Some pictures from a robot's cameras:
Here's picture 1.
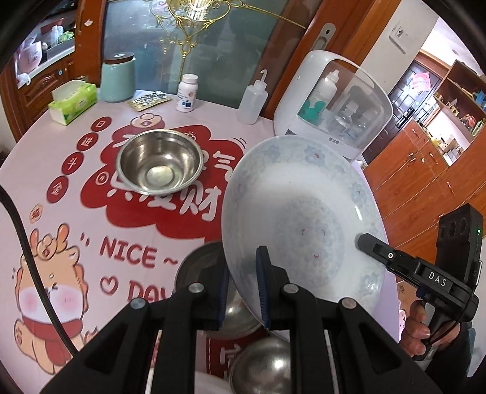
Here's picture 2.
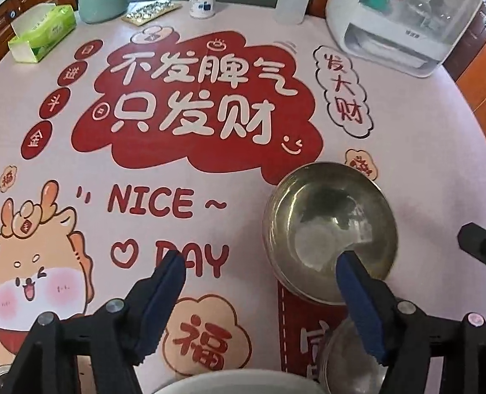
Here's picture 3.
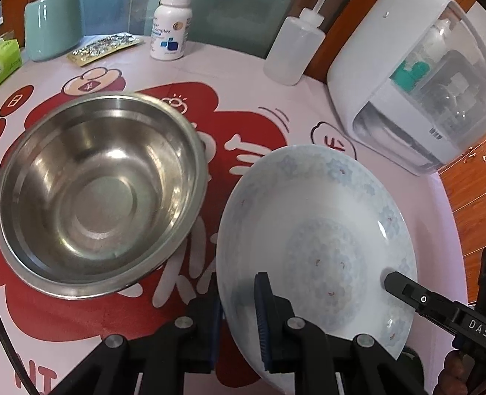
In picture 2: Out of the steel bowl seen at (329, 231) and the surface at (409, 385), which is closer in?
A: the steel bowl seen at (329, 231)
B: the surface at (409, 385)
B
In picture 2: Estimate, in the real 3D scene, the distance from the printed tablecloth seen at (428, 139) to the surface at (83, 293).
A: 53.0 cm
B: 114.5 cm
A
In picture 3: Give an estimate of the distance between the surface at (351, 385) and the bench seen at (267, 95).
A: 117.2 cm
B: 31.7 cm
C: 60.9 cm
B
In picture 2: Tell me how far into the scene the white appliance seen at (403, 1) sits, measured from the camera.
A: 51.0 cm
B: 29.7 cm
B
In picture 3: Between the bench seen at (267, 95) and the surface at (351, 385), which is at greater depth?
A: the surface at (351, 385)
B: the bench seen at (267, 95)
B
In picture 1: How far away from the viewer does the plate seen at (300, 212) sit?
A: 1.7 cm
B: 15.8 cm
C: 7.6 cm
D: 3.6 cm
B
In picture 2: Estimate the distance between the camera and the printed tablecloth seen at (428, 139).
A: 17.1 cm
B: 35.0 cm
B
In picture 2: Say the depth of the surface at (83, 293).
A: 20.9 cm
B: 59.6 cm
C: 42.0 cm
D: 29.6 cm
A
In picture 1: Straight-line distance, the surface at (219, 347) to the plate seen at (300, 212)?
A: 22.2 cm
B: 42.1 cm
A
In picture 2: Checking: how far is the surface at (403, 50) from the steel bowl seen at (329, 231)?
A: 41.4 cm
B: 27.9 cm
A
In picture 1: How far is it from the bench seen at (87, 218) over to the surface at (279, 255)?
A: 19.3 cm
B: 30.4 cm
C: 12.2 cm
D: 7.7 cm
B
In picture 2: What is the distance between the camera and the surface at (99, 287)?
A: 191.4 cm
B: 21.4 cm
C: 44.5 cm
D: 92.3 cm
B
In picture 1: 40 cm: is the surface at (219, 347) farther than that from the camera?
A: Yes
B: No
B
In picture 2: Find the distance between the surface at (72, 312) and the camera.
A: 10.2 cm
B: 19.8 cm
B
